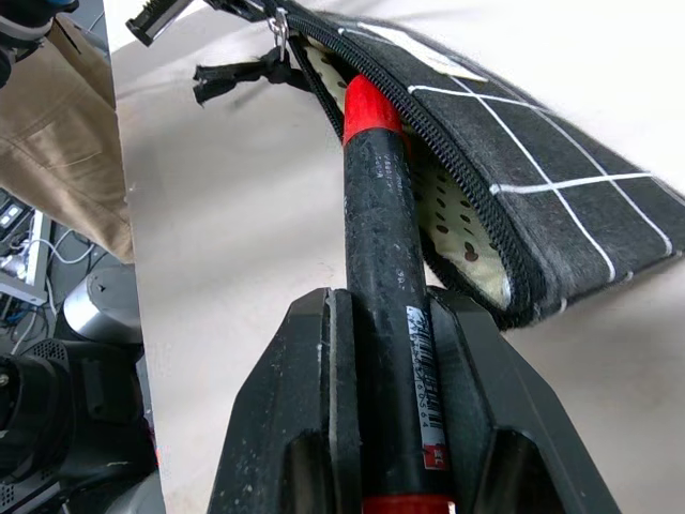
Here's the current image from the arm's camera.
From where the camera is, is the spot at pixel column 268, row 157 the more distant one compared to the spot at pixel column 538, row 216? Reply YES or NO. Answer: YES
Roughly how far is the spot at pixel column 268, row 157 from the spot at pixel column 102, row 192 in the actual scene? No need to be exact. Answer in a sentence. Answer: The distance separating the spot at pixel column 268, row 157 and the spot at pixel column 102, row 192 is roughly 64 centimeters.
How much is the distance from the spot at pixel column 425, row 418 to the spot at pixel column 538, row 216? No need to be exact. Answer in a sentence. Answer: The spot at pixel column 425, row 418 and the spot at pixel column 538, row 216 are 6 centimeters apart.
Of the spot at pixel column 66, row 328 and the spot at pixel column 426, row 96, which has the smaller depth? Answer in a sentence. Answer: Of the spot at pixel column 66, row 328 and the spot at pixel column 426, row 96, the camera is closer to the spot at pixel column 426, row 96.
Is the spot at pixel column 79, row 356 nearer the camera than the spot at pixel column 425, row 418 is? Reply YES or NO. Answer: NO
